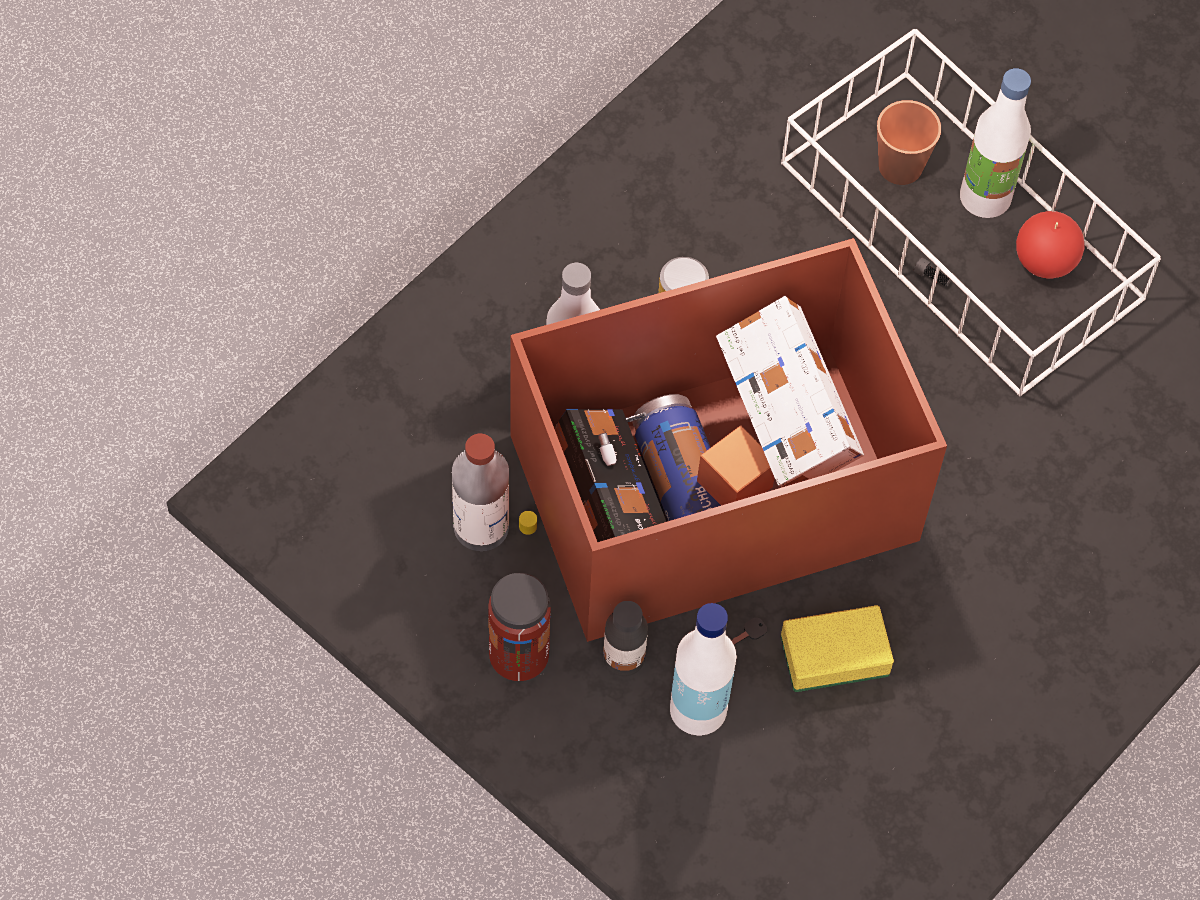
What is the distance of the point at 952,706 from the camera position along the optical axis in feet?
9.957

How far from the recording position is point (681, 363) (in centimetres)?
314.0

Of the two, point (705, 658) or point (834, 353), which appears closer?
point (705, 658)

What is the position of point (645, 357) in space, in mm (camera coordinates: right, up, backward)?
(49, 99, -3100)

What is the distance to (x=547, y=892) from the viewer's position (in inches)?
151.86

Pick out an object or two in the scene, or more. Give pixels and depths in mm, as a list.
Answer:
- cup [906, 140]: 3344 mm
- bolt [930, 271]: 3268 mm

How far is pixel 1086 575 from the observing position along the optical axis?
3.111 metres

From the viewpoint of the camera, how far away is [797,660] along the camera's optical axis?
3.013 metres

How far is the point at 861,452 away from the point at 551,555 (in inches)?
14.27

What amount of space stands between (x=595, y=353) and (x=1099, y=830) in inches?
49.77

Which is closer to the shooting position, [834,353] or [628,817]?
[628,817]

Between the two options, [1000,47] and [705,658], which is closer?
[705,658]

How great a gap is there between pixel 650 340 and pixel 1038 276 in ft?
1.611

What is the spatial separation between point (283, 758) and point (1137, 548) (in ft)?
4.372

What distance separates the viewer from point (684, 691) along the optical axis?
292.8cm

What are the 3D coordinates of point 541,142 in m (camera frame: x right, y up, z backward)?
(-0.089, 0.470, -4.415)

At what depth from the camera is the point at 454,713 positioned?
3.015 meters

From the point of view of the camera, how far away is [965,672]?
305.4cm
